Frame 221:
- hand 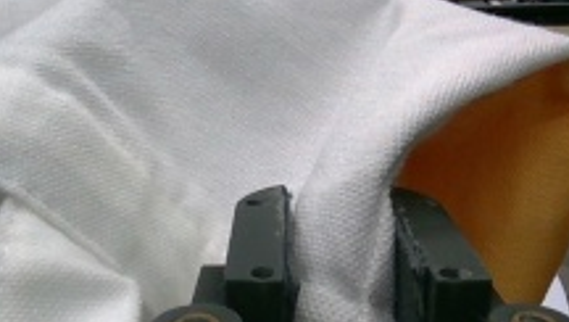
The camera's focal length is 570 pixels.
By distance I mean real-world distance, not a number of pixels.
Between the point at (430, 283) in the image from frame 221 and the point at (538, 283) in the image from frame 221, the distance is 0.082m.
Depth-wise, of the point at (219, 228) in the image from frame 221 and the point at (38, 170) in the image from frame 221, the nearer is the point at (38, 170) in the image from frame 221.
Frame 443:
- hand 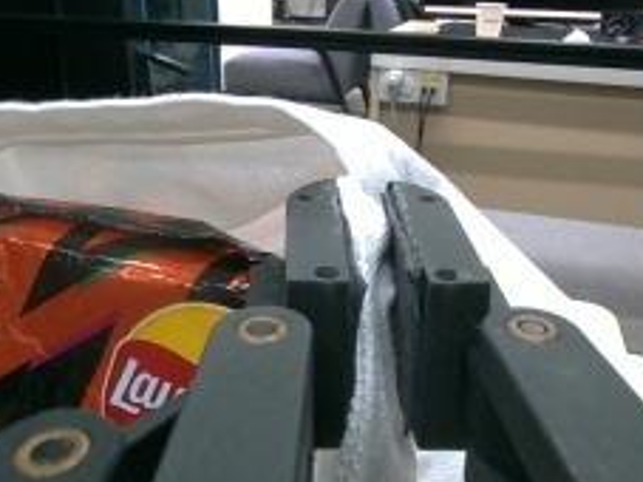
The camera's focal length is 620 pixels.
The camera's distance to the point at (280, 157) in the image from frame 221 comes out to 0.167m.
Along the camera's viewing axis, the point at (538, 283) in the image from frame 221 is 0.145m out.
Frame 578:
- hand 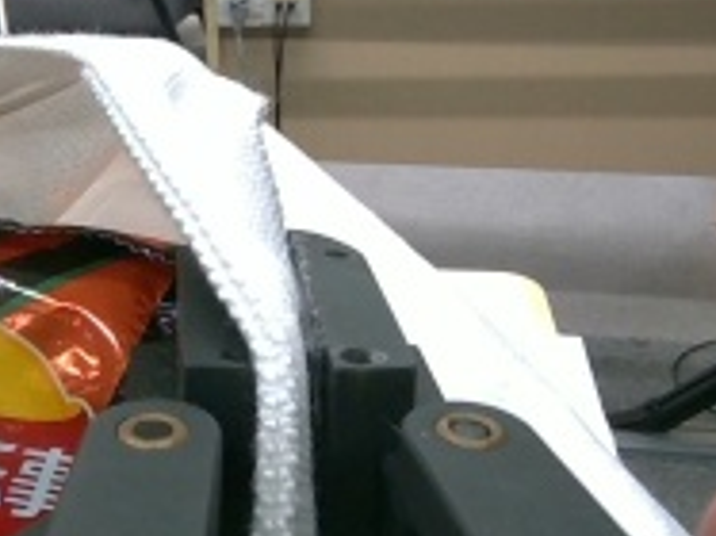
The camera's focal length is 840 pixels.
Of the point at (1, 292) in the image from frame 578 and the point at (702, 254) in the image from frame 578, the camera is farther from the point at (702, 254) in the image from frame 578.
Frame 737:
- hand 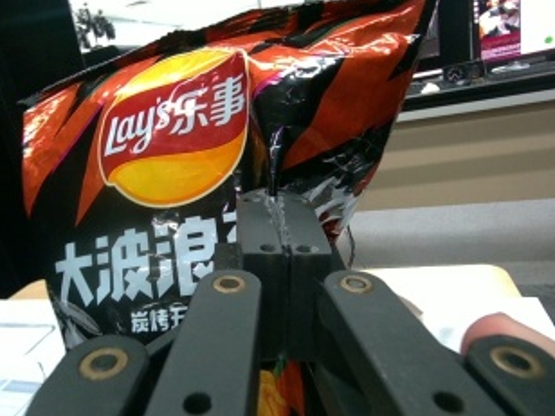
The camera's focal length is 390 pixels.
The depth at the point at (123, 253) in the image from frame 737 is 0.127m.
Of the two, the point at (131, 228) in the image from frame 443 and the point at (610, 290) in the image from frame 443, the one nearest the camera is the point at (131, 228) in the image from frame 443.
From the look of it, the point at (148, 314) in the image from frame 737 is 0.119m from the camera.
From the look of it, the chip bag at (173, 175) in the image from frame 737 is 0.123m from the camera.
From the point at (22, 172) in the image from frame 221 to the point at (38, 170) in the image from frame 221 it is 0.004m.
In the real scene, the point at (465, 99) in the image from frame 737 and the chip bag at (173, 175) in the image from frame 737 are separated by 1.193m, point to point.
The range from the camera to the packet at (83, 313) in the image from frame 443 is 0.168m.
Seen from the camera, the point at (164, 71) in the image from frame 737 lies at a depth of 0.129m.
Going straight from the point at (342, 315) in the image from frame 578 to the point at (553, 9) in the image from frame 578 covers 1.541m.
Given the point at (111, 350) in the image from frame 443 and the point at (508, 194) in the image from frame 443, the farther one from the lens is the point at (508, 194) in the image from frame 443.
